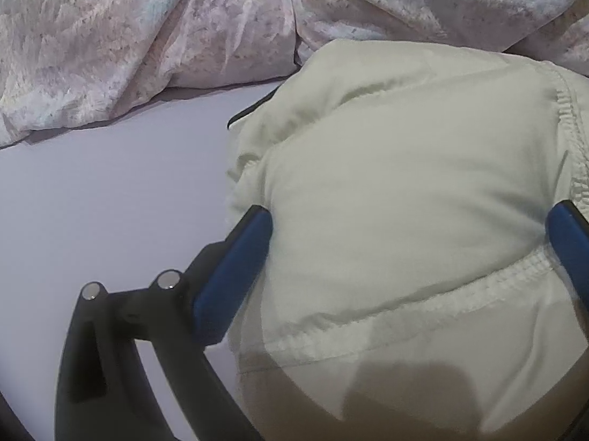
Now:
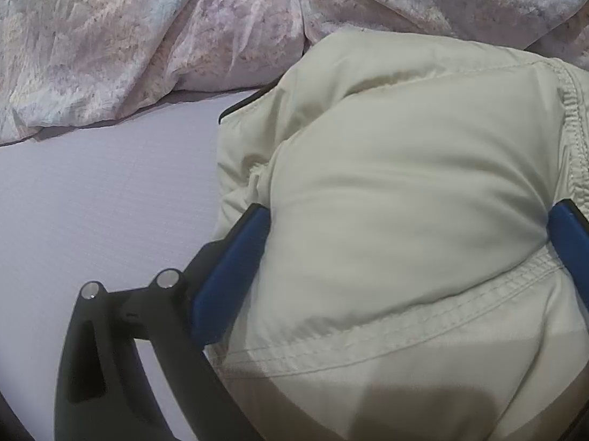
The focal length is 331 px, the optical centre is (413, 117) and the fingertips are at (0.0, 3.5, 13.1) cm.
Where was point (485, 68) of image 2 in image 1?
[477, 73]
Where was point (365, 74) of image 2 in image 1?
[360, 82]
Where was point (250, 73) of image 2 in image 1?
[243, 70]
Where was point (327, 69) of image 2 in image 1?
[323, 77]
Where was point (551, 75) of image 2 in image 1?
[543, 77]
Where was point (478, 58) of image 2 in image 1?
[470, 63]
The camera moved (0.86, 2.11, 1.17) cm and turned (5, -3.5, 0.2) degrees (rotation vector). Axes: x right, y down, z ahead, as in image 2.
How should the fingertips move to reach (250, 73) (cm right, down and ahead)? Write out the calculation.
Same point in image 1: (243, 70)
Lens distortion: large, but it has little effect on this depth
With the camera's turn undone = (243, 70) rotated by (-5, 3.5, -0.2) degrees = (269, 101)
Disparity in y = 101 - 73 = 28 px
Pixels from centre = 101 - 117 = -16 px
Depth = (focal length × move down - pixels from centre × move ahead) / disparity = (331 × 2.11 - (-16) × 1.17) / 28 = (698.41 - (-18.72)) / 28 = 717.13 / 28 = 25.6 cm
Right of the camera ≈ -13.9 cm
Down from the camera ≈ -3.8 cm
Offset = (right, down, depth) - fingertips = (-13.9, -3.8, 25.6) - (0.0, 3.5, 13.1) = (-13.9, -7.3, 12.5) cm
Between the fingers? no
